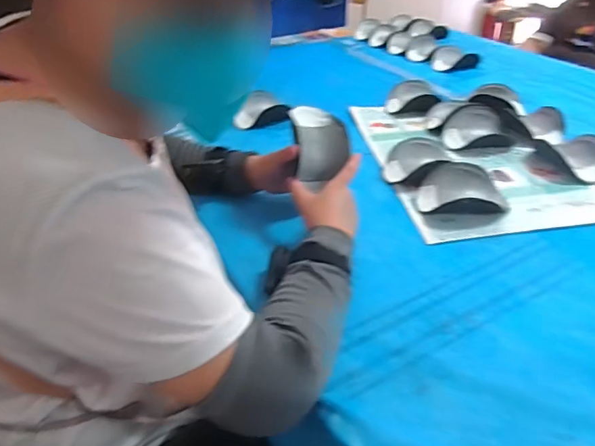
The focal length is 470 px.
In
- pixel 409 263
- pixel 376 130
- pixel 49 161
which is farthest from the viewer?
pixel 376 130

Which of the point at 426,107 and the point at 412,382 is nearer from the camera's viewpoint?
the point at 412,382

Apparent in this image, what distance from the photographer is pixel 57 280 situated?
36.8 centimetres

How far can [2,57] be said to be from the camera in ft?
1.398

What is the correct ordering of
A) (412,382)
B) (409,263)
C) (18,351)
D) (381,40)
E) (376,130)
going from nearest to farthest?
(18,351) < (412,382) < (409,263) < (376,130) < (381,40)

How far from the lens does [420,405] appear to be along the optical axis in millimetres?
467

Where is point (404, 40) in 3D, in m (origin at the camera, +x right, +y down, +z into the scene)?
(0.338, -0.572, 1.483)

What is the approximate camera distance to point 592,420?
1.452 ft

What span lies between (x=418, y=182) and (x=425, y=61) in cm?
72.6

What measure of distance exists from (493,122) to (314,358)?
2.379 feet

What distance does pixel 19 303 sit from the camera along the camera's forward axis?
1.259 ft

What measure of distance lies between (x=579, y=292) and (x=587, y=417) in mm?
197

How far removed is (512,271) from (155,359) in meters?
0.475

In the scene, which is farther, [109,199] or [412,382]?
[412,382]

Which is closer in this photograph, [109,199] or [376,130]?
[109,199]

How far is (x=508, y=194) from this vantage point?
77.3 centimetres

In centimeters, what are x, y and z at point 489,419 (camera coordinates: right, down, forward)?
(18.8, 19.2, 44.6)

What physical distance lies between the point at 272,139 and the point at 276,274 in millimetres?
525

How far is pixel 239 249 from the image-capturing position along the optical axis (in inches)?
26.47

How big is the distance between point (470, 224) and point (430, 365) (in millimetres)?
284

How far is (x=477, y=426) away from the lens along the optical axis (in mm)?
441

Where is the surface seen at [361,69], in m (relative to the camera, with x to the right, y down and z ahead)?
(0.183, -0.433, 1.339)

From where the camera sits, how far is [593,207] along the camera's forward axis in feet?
2.365
